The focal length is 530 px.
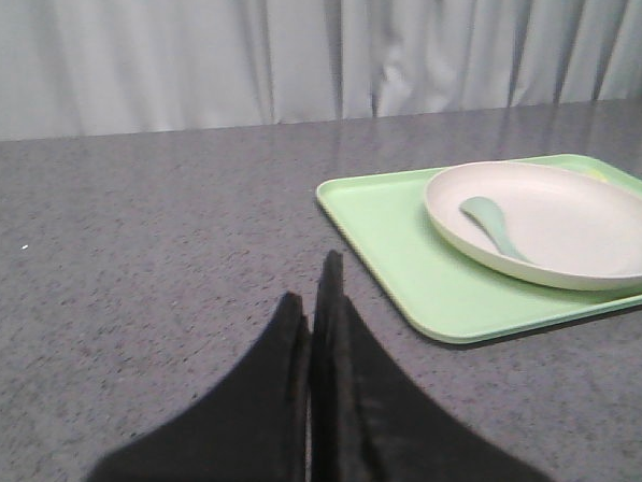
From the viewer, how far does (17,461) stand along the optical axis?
29.1 cm

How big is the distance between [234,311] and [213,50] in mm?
440

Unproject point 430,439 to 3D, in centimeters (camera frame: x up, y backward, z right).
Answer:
(-2.5, -6.7, 1.4)

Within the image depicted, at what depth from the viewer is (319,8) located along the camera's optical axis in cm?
71.4

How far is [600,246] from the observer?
498mm

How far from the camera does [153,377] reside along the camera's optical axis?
1.132 ft

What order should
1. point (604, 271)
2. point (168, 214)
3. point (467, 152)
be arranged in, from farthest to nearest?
point (467, 152), point (168, 214), point (604, 271)

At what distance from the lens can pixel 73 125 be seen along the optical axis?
698mm

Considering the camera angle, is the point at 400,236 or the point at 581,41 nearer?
the point at 400,236

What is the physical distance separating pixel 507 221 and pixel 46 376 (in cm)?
42.2

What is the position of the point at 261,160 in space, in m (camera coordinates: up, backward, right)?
(0.101, -0.657, -0.074)

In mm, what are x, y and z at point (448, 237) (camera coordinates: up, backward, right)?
(3, -465, 113)

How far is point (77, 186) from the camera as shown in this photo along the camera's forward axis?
575 mm

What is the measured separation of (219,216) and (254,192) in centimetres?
6.7

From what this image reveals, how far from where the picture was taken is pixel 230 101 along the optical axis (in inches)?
29.42

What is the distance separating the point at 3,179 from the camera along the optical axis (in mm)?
583

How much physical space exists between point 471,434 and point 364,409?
0.047 feet

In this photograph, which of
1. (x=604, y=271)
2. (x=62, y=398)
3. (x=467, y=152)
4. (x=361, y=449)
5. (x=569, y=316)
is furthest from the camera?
(x=467, y=152)

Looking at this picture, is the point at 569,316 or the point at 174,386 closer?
the point at 174,386

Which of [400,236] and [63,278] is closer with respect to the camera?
[63,278]

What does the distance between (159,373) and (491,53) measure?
29.44 inches

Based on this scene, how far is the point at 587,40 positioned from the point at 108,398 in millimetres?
921

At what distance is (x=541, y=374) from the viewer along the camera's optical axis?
35.9 cm
